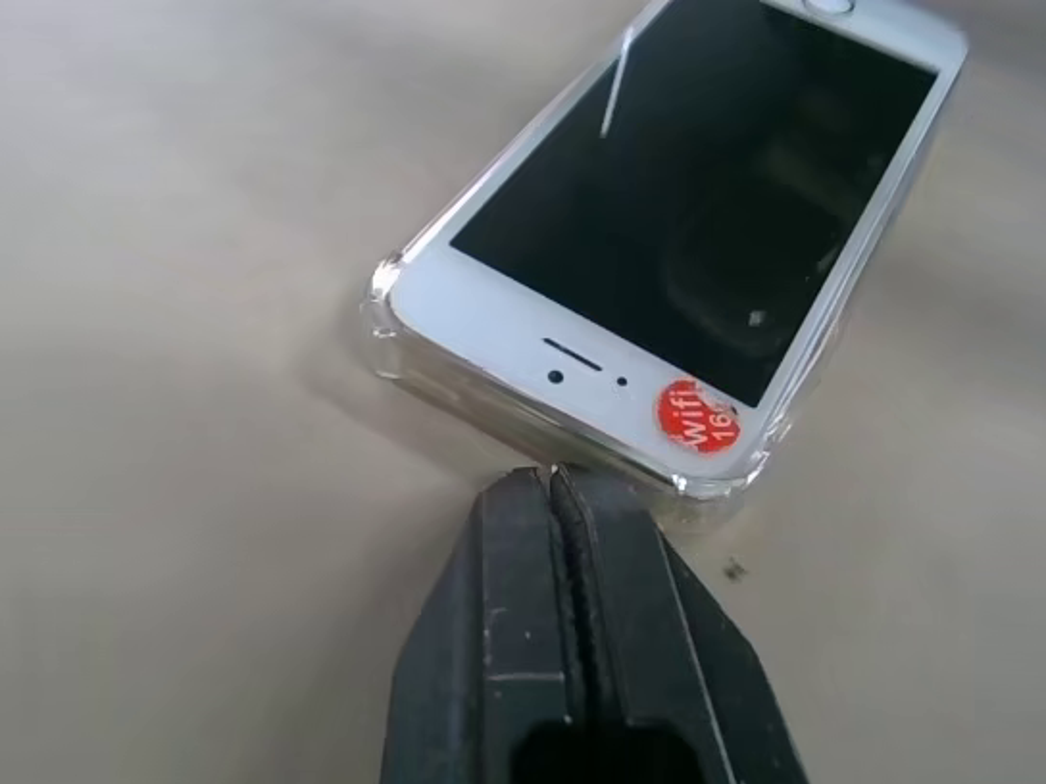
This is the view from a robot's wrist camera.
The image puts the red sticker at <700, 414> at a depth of 4.2in.
